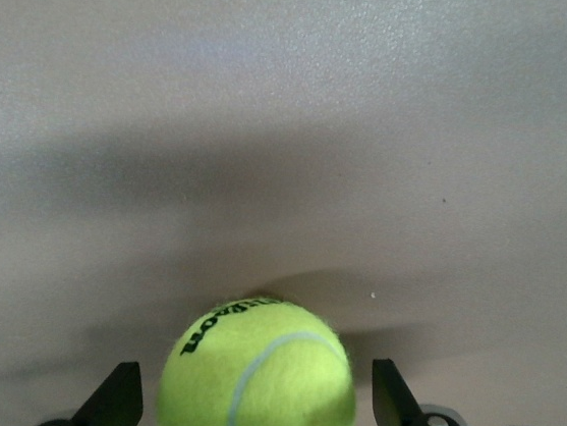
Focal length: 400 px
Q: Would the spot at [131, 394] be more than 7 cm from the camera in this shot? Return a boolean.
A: True
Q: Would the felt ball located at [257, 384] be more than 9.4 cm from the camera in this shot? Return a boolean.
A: True
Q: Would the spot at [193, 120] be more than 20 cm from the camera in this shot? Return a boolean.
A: False
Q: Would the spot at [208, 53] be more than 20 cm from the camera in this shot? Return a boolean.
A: False
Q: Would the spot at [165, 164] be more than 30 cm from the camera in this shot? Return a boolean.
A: False
